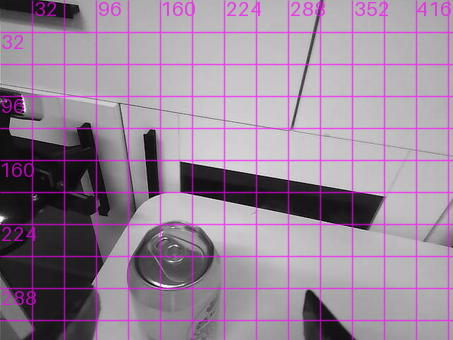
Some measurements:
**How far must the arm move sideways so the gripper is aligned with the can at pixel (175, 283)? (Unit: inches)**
Something like 1.0 inches to the left.

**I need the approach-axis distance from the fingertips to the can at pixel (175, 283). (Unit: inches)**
Around 2.7 inches forward.

